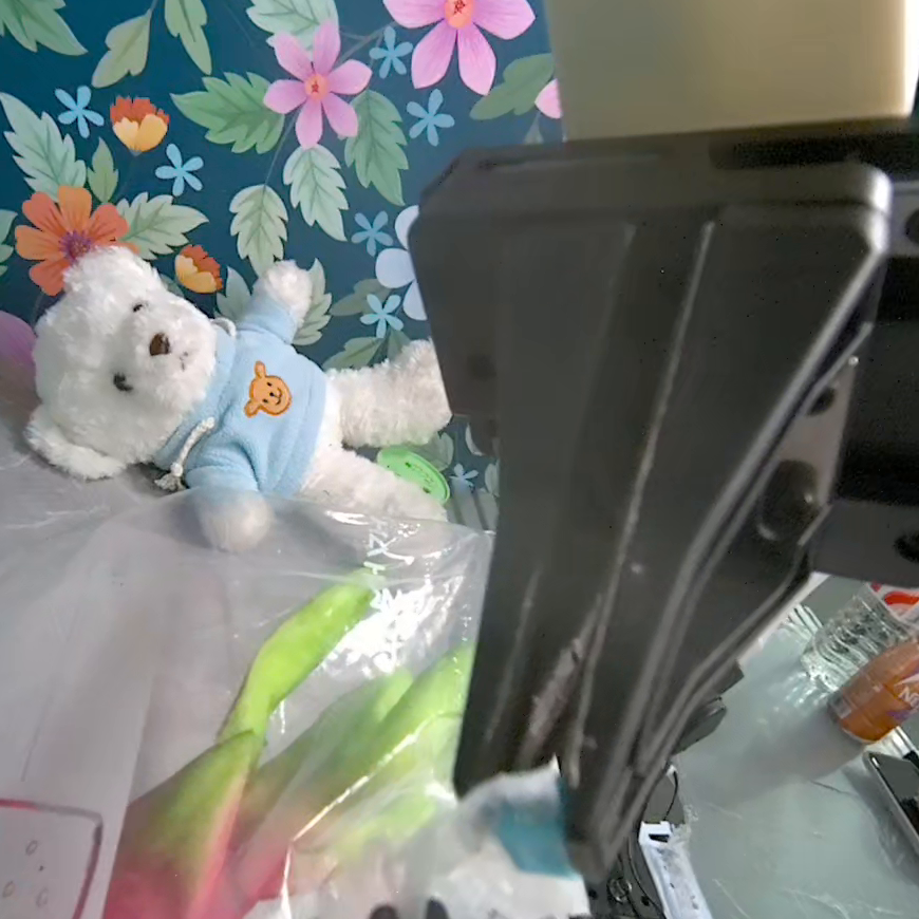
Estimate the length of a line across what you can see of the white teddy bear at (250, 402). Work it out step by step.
True span ≈ 30.2 cm
Edges: (36, 383), (447, 421)
Apparent span = √((447 - 36)² + (421 - 383)²) = 413 px
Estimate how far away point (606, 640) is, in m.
0.093
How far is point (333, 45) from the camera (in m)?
0.510
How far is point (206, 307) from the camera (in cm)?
61.0
